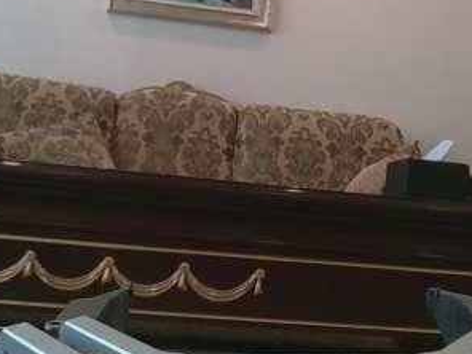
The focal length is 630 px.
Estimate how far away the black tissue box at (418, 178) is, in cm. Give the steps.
Physical span ~ 15.8 cm
Edge pixels: (386, 175), (468, 183)
Span in pixels = sqrt((468 - 386)**2 + (183 - 175)**2) = 82 px
Depth = focal length * physical span / span in pixels = 630 * 15.8 / 82 = 121.4 cm
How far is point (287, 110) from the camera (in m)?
2.79
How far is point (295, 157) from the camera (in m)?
2.69
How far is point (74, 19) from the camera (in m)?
2.96
